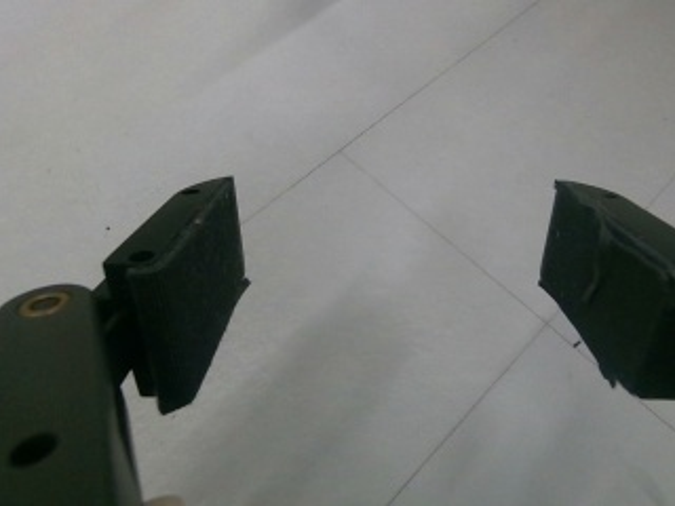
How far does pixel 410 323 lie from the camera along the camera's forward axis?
0.138 meters

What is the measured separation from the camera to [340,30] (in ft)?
0.657

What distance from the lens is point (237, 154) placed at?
0.563 ft

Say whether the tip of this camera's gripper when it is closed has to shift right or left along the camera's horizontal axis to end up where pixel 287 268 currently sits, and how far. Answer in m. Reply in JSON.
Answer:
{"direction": "left", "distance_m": 0.027}

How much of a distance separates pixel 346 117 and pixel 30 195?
118mm

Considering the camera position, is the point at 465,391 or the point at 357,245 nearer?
the point at 465,391

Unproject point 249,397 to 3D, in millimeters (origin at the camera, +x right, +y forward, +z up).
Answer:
(-25, 131, -41)

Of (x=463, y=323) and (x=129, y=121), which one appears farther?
(x=129, y=121)

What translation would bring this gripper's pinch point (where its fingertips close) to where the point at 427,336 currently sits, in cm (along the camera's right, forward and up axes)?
(1.6, 2.8, -2.9)

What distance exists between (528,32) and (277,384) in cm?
17.7

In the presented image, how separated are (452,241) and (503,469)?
0.069 meters

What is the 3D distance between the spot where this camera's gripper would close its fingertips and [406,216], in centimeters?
5.0

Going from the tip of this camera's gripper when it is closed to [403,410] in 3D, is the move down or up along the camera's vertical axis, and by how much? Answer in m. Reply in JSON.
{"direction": "down", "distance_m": 0.048}

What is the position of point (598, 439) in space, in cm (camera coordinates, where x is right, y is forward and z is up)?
(7.0, 11.9, -5.0)

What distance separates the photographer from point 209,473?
0.400ft

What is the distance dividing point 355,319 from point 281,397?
3.1cm

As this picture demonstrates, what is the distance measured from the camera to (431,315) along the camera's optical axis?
13.9cm

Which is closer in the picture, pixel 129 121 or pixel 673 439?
pixel 673 439

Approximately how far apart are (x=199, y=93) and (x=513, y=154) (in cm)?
12.5

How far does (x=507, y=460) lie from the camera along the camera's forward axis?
11.8 centimetres

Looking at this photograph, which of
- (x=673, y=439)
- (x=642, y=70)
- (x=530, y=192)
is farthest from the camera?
(x=642, y=70)

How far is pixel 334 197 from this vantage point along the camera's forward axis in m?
0.161

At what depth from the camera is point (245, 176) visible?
0.167 metres

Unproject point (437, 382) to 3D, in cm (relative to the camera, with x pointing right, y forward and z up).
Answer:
(2.9, 12.9, -3.7)

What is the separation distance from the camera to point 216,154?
0.172m

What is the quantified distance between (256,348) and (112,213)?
73 millimetres

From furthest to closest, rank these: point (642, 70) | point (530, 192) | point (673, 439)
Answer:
point (642, 70)
point (530, 192)
point (673, 439)
